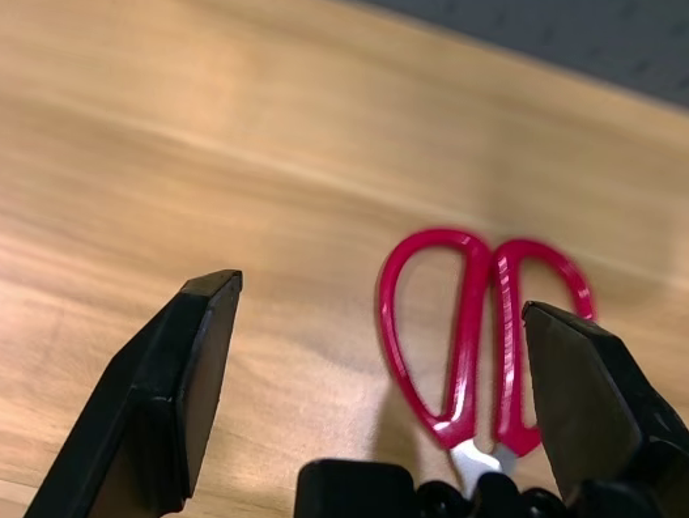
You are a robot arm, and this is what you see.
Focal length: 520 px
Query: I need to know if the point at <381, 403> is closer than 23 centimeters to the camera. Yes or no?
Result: Yes.
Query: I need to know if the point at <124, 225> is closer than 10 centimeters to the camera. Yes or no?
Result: No.
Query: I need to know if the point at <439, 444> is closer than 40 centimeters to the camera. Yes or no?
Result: Yes.
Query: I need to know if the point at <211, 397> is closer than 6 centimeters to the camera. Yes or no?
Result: No.
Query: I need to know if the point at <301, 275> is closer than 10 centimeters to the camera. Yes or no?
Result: No.
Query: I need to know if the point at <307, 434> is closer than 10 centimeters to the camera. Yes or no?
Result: No.
